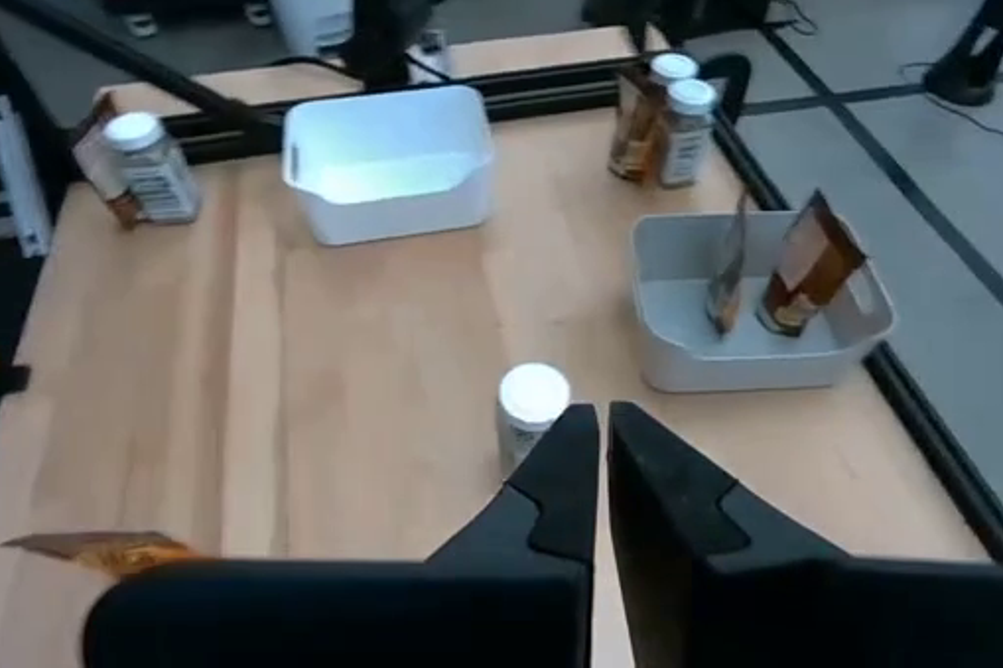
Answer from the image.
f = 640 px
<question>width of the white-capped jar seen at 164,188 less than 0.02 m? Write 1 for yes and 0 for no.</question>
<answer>0</answer>
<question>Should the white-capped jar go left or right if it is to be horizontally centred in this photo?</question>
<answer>Right.</answer>
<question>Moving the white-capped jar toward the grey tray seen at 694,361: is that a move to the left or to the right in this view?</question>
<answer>Right.</answer>
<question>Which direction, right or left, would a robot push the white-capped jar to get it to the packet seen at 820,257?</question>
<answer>Right.</answer>
